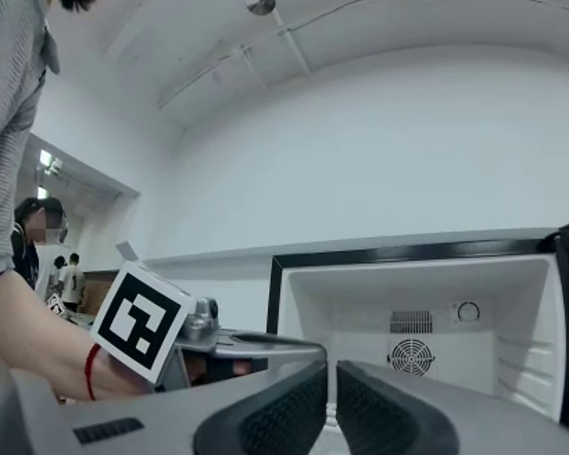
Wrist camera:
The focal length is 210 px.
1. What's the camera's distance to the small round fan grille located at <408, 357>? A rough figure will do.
about 0.3 m
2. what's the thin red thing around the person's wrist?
it's a red string or cord bracelet.
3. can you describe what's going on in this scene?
a gripper with dark ridged fingertips is pointed toward an open, empty-looking white compartment with a black frame, in a white-walled room. someone's arm is at the left next to a marker cube, and a few other people are in the background.
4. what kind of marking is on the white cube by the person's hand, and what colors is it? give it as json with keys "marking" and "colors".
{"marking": "square fiducial marker pattern", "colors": ["black", "white"]}
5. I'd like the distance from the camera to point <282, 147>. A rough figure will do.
about 1.6 m
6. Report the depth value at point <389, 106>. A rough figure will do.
about 1.2 m
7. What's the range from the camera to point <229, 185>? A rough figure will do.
about 1.8 m
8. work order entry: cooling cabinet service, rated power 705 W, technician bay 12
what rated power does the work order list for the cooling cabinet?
the work order lists a rated power of 705 W.
